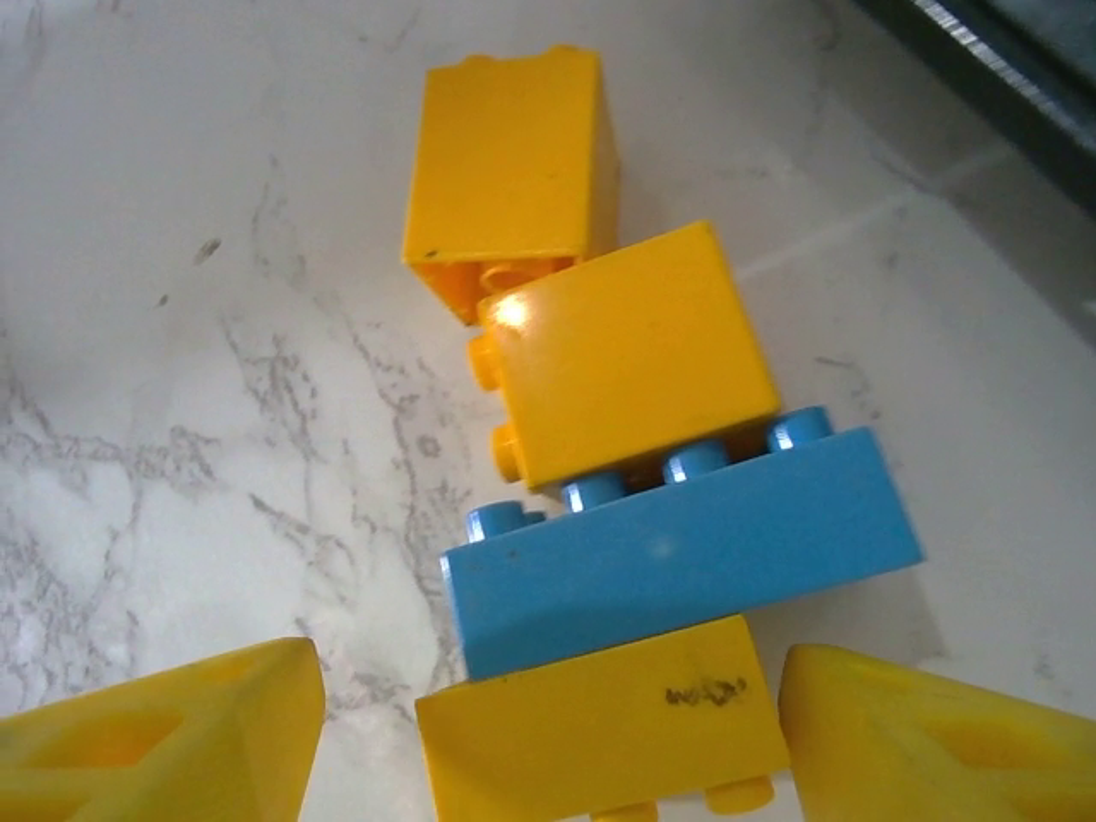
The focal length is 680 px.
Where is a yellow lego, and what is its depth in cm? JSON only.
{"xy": [607, 732], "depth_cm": 8.9}
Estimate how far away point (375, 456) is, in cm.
14.0
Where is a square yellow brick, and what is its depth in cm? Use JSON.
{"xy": [622, 358], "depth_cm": 10.0}
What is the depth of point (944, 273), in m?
0.123
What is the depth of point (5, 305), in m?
0.174
